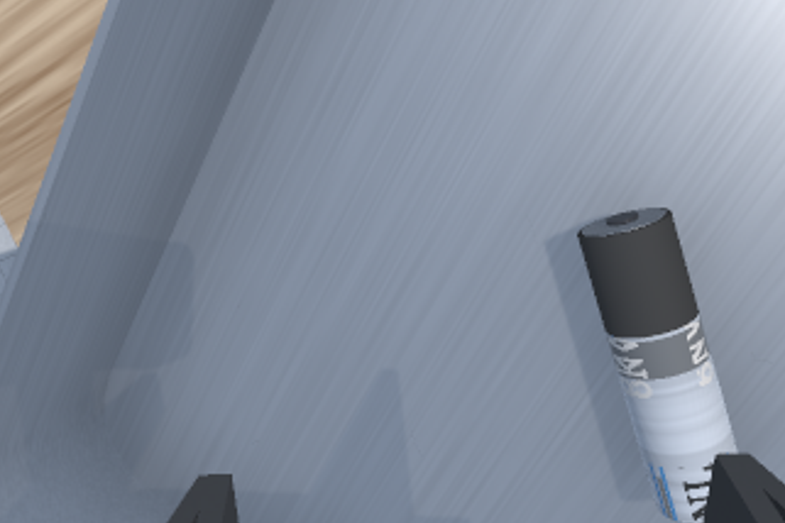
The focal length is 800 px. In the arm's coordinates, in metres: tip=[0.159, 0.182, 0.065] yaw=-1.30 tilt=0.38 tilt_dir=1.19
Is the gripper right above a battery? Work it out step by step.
Battery: pixel (659, 355)
Going straight down, the gripper lands at: (554, 247)
Offset right in the picture ≈ 0.024 m
Offset up in the picture ≈ -0.018 m
Picture right, in the arm's axes = (cos(yaw), sin(yaw)) = (cos(-1.30), sin(-1.30)) = (0.267, -0.964)
Picture up, in the arm's axes = (-sin(yaw), cos(yaw)) = (0.964, 0.267)
Move = offset right * picture right + offset up * picture up = 0.024 * (0.267, -0.964) + (-0.018) * (0.964, 0.267) = (-0.011, -0.028) m
New position = tip + move = (0.159, 0.182) + (-0.011, -0.028) = (0.148, 0.154) m
Distance to move = sqrt((-0.011)^2 + (-0.028)^2) = 0.030 m
Lined up (within 0.02 m)? 0.030 >= 0.02, so no
